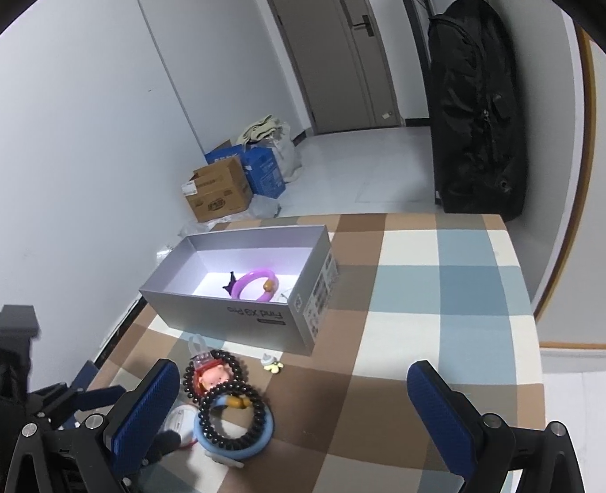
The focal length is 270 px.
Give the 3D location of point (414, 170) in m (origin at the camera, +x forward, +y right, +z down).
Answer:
(1.393, 0.615, -0.435)

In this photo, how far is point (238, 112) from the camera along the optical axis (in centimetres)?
161.2

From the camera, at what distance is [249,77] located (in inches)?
66.95

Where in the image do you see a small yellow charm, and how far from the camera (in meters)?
(274, 367), 0.198 meters

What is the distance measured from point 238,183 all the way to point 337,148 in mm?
1124

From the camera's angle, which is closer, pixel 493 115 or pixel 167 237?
pixel 493 115

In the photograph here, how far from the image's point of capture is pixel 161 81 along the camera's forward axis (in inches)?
40.83

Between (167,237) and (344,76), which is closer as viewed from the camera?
(167,237)

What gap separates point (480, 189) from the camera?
0.384 metres

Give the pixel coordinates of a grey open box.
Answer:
[242,311]

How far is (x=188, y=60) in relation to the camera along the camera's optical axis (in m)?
1.171

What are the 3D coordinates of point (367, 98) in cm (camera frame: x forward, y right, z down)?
(212.9, 57.5, -132.7)

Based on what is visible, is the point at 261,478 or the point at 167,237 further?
the point at 167,237

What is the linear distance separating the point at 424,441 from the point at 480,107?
0.426 m

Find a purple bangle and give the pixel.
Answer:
(253,283)

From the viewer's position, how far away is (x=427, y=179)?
127.6 cm

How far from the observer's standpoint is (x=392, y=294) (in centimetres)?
23.5

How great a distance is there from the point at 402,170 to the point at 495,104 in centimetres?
117.7

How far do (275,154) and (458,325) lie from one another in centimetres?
146.2

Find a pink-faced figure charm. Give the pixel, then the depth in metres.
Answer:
[214,375], 0.185 metres

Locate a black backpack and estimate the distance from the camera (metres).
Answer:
(477,107), 0.311 metres

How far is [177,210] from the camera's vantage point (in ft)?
3.942
